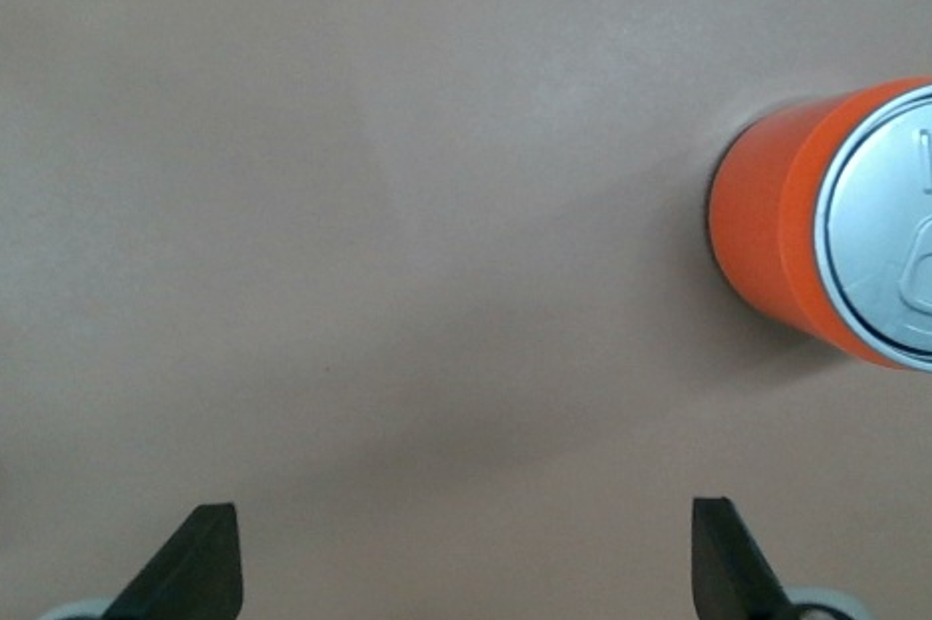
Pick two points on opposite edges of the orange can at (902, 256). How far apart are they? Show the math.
Real size: about 16.2 cm
Edge pixels: (893, 366), (918, 79)
Apparent size = sqrt((918 - 893)^2 + (366 - 79)^2) = 288 px
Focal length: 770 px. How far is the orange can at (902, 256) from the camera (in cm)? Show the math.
Depth = focal length * real size / apparent size = 770 * 16.2 / 288 = 43.3 cm
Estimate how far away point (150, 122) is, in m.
0.62
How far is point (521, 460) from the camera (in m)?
0.65
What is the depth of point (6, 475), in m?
0.64
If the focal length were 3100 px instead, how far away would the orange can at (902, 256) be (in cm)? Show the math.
Depth = focal length * real size / apparent size = 3100 * 16.2 / 288 = 174.4 cm
